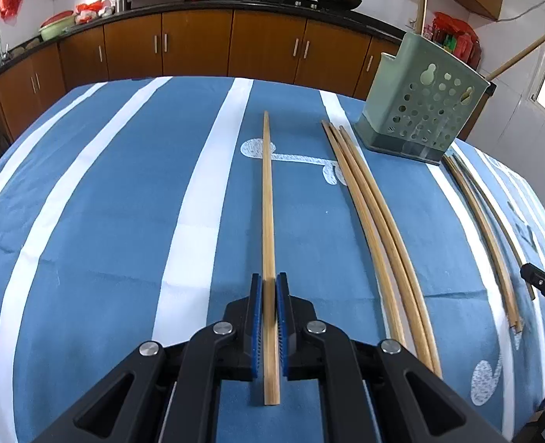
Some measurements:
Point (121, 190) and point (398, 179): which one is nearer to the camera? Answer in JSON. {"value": "point (121, 190)"}
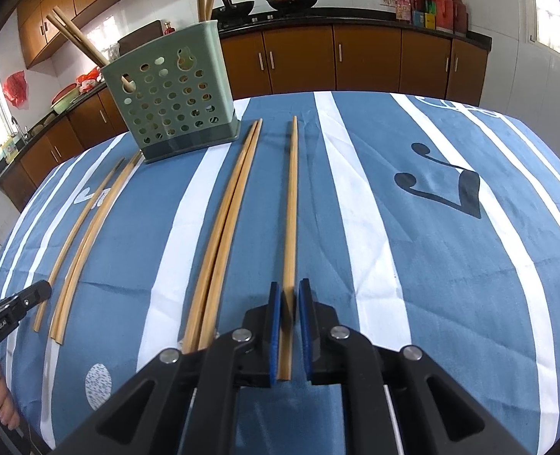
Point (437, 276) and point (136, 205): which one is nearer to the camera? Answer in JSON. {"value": "point (437, 276)"}
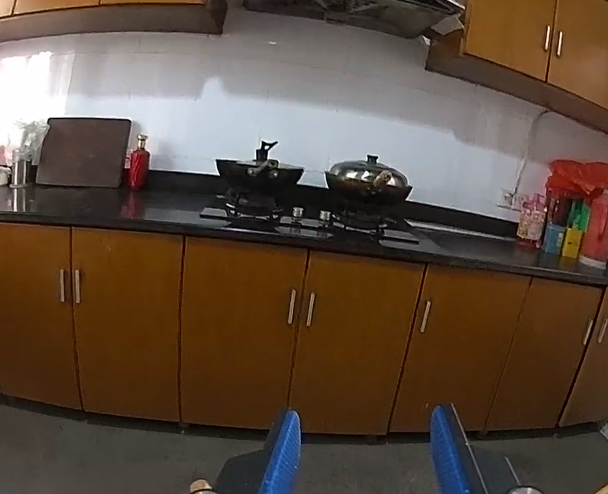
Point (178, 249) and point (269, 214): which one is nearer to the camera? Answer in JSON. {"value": "point (178, 249)"}
